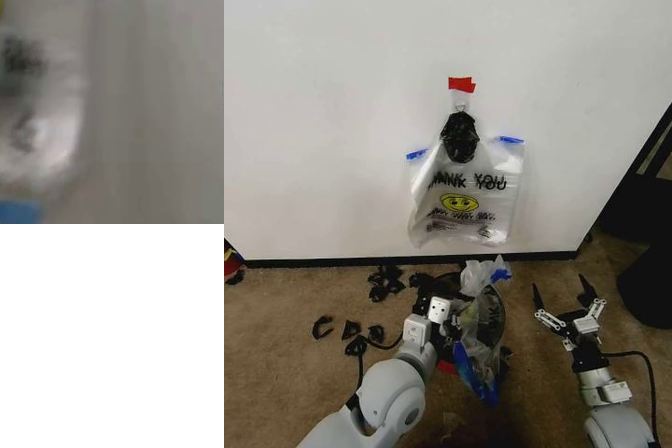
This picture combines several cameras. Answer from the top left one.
(1) Estimate the distance between the camera and point x=78, y=113. Give it in millimetres. Tell me briefly.
Solution: The camera depth at point x=78, y=113 is 371 mm.
(2) Now determine: point x=100, y=30 or point x=59, y=29, which is farther from the camera? Use a full sentence.
Solution: In this photo, of point x=100, y=30 and point x=59, y=29, the more distant one is point x=100, y=30.
(3) So how far away from us is point x=83, y=108 in this picture in millimetres? Tell me briefly.
Solution: The image puts point x=83, y=108 at a depth of 372 mm.
(4) Need the closer of point x=31, y=101 and point x=192, y=192 to the camera. Use a full sentence.
Solution: In the depth comparison of point x=31, y=101 and point x=192, y=192, the closer one is point x=31, y=101.
(5) If I drew a straight line from point x=143, y=31 to point x=192, y=192, how long would it be in millimetres? Tell me briefly.
Solution: The straight-line distance between point x=143, y=31 and point x=192, y=192 is 165 mm.
(6) What's the distance to point x=143, y=31 from the camera position in millimetres? Tell me briefly.
Solution: Point x=143, y=31 sits 423 mm from the camera.
(7) So how far is point x=59, y=29 from point x=100, y=30 in millimetres? Tell me briefly.
Solution: The Euclidean distance from point x=59, y=29 to point x=100, y=30 measures 71 mm.
